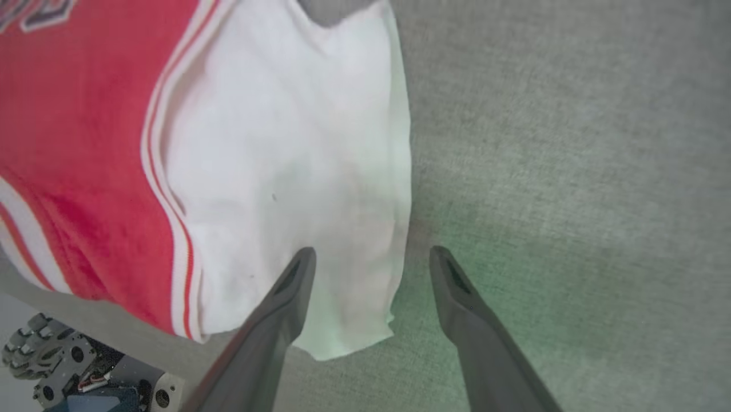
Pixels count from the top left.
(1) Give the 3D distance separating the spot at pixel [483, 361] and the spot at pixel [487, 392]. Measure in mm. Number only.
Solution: 6
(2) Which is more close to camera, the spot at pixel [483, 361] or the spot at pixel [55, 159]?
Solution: spot at pixel [483, 361]
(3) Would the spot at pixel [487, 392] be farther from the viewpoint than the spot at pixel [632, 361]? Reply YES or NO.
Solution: NO
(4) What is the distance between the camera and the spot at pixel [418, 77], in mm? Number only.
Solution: 101
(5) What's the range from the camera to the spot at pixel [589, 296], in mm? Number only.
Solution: 102
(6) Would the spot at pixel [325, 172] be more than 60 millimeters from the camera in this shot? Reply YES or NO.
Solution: YES
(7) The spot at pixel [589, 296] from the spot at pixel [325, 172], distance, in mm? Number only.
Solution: 109
